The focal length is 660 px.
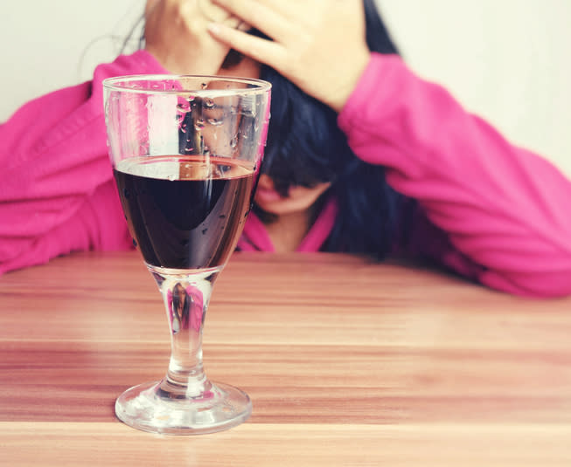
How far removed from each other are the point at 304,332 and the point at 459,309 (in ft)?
0.69

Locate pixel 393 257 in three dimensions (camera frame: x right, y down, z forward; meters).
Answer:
(0.16, 0.03, 0.96)

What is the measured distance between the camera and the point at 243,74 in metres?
1.01

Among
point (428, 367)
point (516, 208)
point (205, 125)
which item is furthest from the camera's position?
point (516, 208)

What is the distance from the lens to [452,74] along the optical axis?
64.8 inches

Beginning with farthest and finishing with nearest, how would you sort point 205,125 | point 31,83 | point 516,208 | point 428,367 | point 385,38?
point 31,83, point 385,38, point 516,208, point 428,367, point 205,125

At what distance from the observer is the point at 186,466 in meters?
0.39

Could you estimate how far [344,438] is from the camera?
0.43 metres

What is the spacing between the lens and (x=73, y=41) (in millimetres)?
1488

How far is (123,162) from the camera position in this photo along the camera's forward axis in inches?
16.8

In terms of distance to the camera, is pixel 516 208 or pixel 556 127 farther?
pixel 556 127

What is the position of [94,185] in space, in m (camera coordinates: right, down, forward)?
(-0.27, -0.07, 0.92)

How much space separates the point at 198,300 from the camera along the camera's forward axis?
460mm

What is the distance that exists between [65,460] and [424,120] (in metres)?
0.72

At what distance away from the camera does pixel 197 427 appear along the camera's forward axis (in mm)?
427

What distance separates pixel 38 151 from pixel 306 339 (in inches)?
19.9

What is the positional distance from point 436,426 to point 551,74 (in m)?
1.45

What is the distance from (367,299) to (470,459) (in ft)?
1.10

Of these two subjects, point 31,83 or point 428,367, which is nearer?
point 428,367

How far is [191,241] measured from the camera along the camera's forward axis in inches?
16.9

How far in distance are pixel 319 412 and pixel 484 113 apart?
1397mm

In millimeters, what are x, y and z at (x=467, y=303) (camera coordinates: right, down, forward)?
(211, 81, 763)
